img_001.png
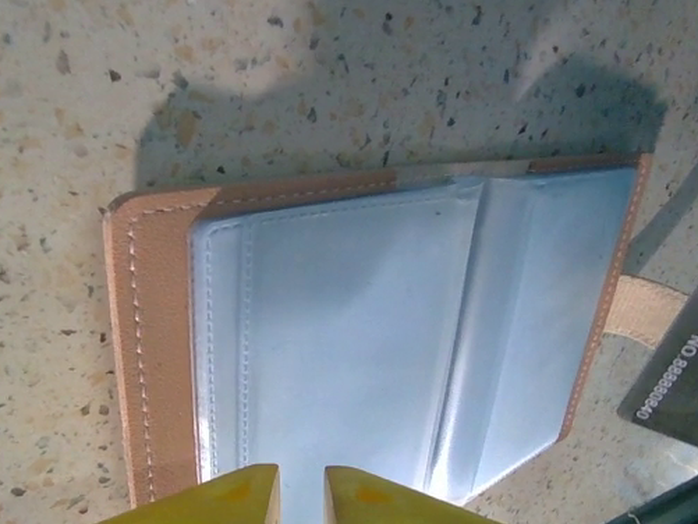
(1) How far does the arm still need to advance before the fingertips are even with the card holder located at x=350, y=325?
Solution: 2.7 cm.
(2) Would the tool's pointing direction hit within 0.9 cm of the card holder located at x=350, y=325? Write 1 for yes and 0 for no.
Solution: 0
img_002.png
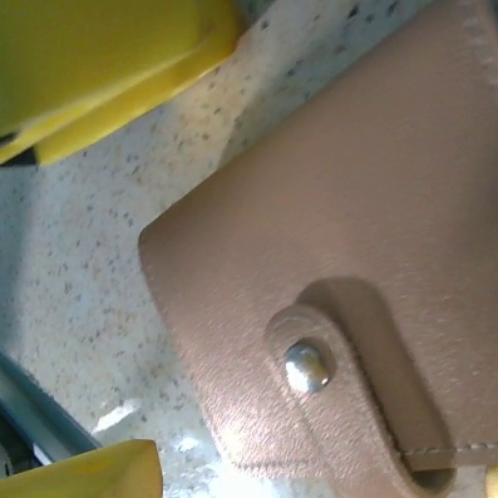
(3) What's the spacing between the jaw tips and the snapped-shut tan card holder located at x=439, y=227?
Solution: 4.9 cm.
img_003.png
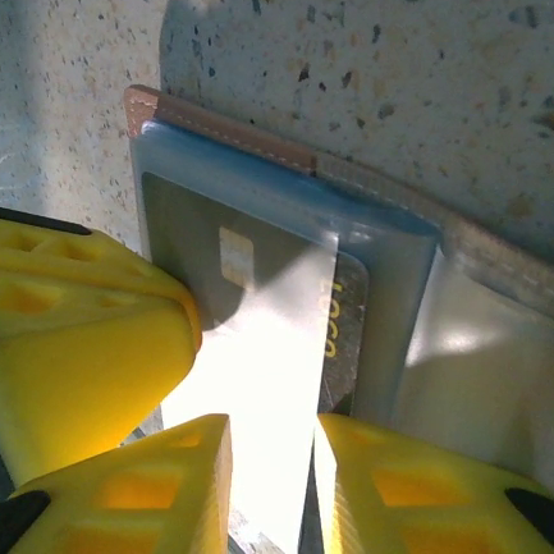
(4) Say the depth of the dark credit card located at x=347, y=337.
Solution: 8.3 cm.
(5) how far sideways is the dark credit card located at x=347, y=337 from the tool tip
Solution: Right 1.2 cm.
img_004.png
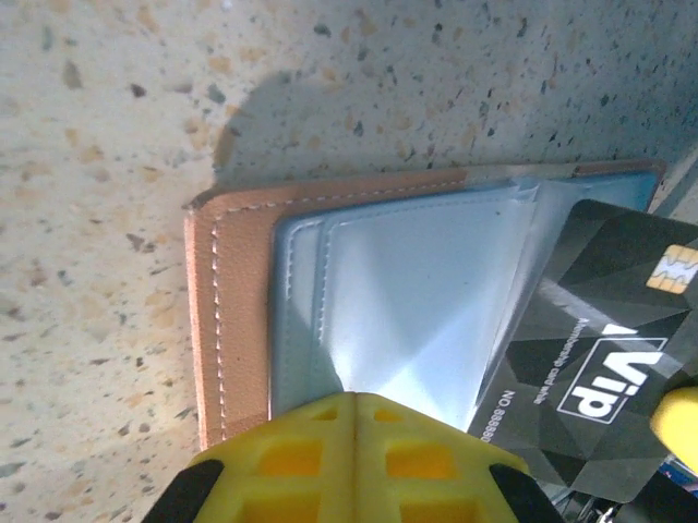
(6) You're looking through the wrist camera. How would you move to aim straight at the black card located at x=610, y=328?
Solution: Right 6.5 cm and up 0.9 cm.
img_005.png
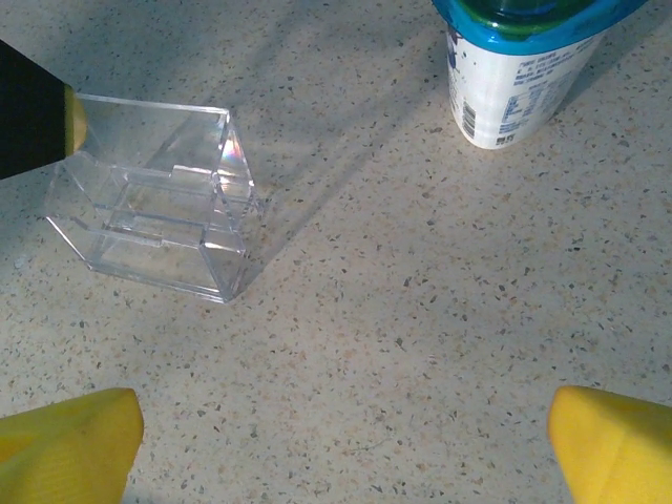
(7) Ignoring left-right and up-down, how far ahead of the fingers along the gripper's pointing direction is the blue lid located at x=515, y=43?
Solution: 9.7 cm.
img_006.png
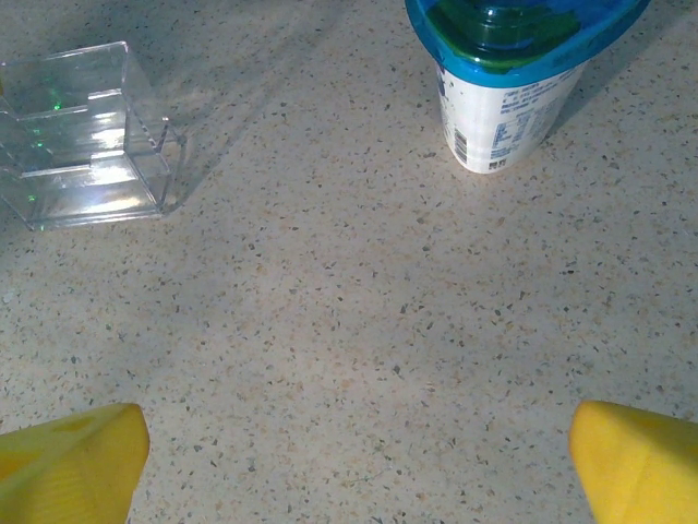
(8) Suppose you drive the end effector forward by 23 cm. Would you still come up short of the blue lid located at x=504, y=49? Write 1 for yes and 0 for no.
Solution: 0
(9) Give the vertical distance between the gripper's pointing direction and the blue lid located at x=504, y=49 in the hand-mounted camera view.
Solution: Up 7.5 cm.
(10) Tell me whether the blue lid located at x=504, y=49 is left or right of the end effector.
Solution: Right.
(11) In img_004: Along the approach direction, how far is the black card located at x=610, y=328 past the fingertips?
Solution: 2.2 cm.
